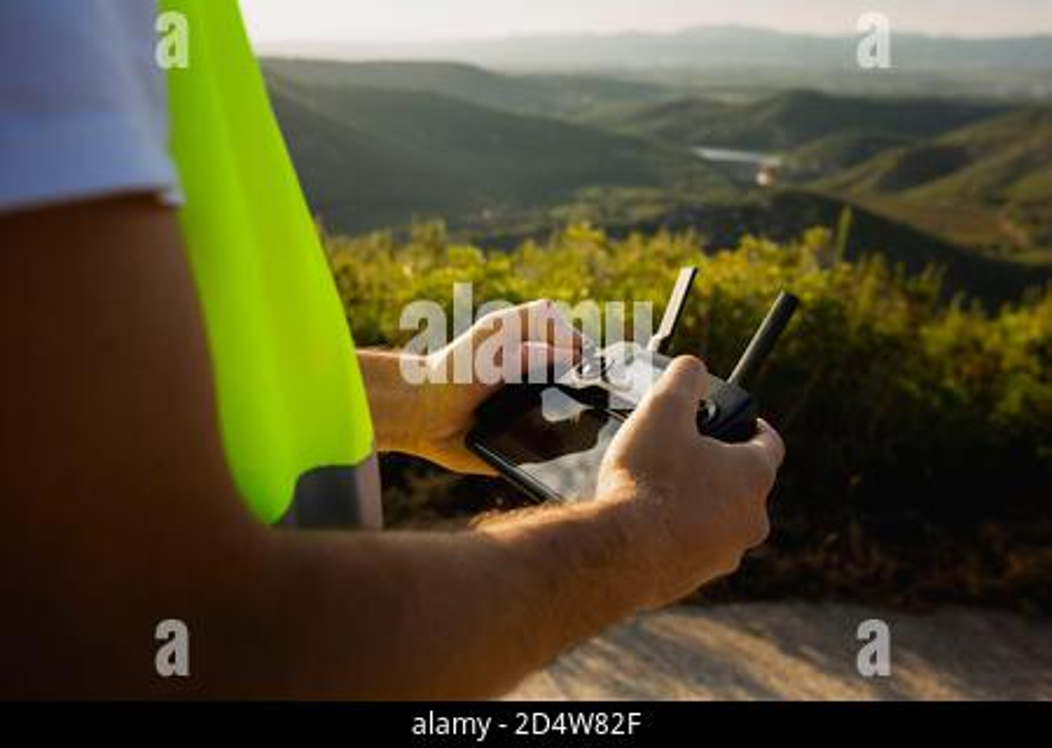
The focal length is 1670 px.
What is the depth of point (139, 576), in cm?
65.7
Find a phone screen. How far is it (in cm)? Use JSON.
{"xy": [545, 440], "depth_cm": 99.8}
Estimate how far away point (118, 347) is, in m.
0.642
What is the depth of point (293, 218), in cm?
77.5
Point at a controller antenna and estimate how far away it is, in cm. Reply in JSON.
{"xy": [765, 340], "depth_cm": 96.9}
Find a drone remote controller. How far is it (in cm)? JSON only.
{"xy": [604, 400], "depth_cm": 98.2}
